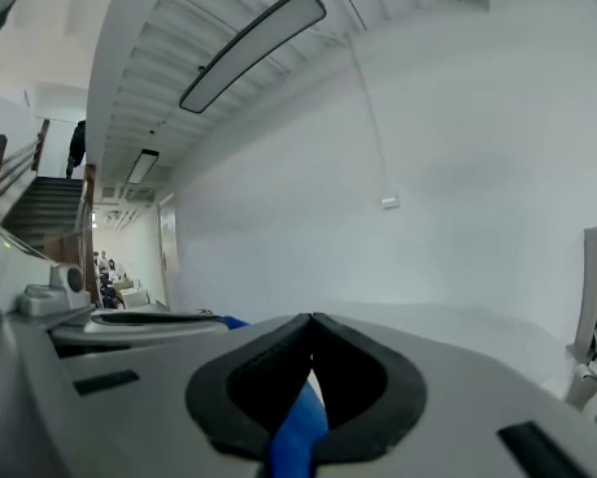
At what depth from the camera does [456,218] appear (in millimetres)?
780

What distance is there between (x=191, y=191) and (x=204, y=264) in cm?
99.2

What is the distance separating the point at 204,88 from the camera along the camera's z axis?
3.403 feet

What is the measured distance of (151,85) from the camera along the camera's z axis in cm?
119.7

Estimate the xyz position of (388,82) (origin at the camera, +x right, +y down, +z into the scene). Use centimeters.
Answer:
(53.3, -92.5, 87.9)

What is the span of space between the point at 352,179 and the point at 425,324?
91.0 cm

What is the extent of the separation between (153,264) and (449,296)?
479.1 centimetres

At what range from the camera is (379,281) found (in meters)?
1.05

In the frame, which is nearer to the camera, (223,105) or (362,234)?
(362,234)

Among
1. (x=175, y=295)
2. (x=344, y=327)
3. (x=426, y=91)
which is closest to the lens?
(x=344, y=327)

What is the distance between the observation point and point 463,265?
774 mm

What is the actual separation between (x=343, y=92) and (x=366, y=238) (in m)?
0.97

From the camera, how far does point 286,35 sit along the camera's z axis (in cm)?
72.1

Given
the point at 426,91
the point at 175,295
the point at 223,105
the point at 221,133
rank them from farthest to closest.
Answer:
the point at 175,295, the point at 221,133, the point at 223,105, the point at 426,91

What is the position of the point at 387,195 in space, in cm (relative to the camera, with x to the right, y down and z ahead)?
(48.3, -23.1, 98.2)

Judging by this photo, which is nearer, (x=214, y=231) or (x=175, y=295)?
(x=214, y=231)

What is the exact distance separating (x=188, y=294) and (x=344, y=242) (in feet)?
8.31

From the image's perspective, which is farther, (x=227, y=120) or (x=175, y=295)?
(x=175, y=295)

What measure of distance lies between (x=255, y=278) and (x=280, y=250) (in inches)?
16.37

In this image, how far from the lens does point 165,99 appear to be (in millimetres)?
1429

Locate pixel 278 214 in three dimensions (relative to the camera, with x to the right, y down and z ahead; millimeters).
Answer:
(-153, -180, 1470)

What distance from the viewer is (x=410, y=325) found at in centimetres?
94.7

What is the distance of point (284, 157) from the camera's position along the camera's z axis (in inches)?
55.06
